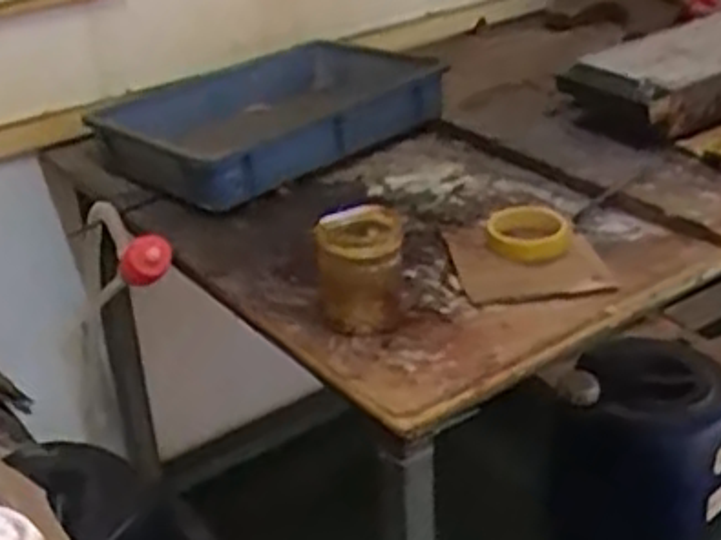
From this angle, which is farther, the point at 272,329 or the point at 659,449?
the point at 659,449

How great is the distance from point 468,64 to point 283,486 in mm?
793

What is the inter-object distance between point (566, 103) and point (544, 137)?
0.060 metres

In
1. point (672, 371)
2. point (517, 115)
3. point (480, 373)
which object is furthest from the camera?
point (672, 371)

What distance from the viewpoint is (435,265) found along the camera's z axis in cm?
113.9

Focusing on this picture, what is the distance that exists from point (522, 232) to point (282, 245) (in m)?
0.275

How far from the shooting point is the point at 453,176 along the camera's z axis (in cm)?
134.0

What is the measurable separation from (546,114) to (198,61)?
52.1 cm

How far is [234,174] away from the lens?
127.1cm

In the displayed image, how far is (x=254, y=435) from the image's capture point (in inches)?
72.97

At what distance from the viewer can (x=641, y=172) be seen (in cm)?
130.7

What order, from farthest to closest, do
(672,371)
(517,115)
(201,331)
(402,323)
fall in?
(201,331), (672,371), (517,115), (402,323)

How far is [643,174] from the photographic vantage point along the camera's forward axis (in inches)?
51.11

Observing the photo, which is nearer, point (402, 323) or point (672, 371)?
point (402, 323)

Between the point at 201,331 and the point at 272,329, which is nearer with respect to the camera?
the point at 272,329

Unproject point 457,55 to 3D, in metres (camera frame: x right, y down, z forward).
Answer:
(0.171, -0.380, 1.814)

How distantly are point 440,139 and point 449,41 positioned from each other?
505mm

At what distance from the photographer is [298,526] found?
1.734 metres

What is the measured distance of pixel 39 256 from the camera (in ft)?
5.172

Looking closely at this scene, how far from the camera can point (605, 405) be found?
69.37 inches

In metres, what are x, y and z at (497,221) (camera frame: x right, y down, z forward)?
(0.157, -0.055, 1.171)

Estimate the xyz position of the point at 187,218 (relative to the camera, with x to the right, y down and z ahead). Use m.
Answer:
(-0.207, -0.062, 1.225)

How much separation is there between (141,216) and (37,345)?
1.460ft
